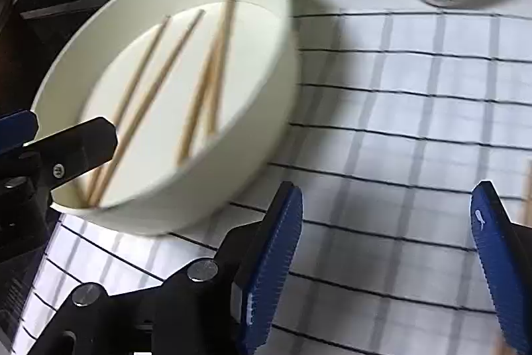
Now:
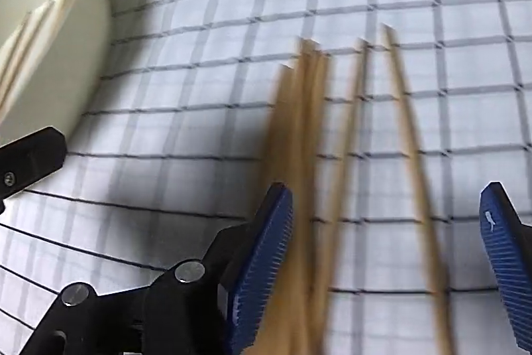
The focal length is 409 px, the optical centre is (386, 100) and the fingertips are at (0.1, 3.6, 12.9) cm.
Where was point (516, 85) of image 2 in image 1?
out of view
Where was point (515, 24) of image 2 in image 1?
out of view
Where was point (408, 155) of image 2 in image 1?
out of view
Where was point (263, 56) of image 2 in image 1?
[506, 145]
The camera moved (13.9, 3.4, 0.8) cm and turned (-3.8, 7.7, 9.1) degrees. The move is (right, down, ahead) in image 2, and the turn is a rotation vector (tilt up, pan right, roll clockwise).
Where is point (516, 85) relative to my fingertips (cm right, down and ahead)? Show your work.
Same point in image 1: out of view, so can't triangulate
Estimated depth: about 24.3 cm
Right of the camera: about 8.0 cm
Down from the camera: about -0.9 cm
From the fingertips = (right, down, depth) - fingertips = (8.0, -0.9, 24.3) - (0.1, 3.6, 12.9) = (7.9, -4.5, 11.4) cm
Between the fingers? no
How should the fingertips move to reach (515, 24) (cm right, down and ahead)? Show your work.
Same point in image 1: out of view, so can't triangulate
Estimated depth: about 26.8 cm
Right of the camera: about 8.9 cm
Down from the camera: about -5.2 cm
From the fingertips = (right, down, depth) - fingertips = (8.9, -5.2, 26.8) - (0.1, 3.6, 12.9) = (8.8, -8.8, 13.9) cm
Between the fingers? no
